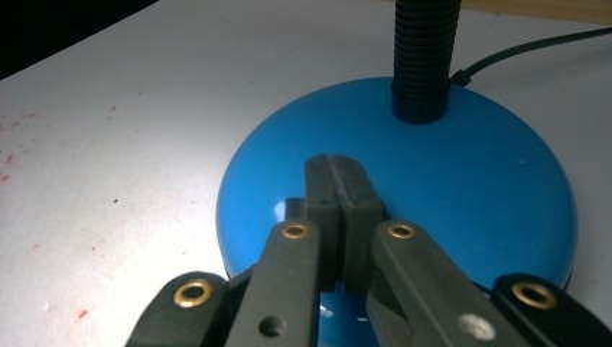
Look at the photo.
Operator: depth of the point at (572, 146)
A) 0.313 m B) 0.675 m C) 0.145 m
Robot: C
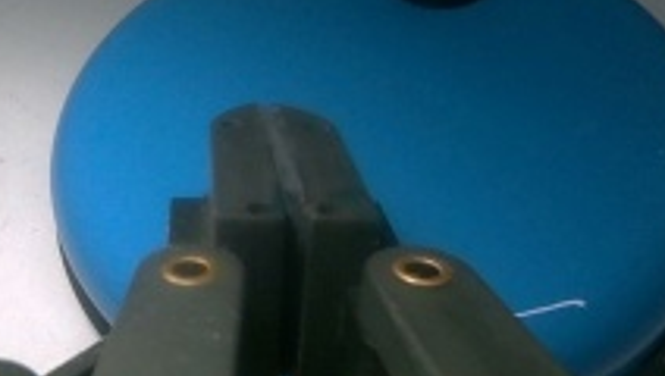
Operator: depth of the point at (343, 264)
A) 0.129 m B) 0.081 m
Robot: B
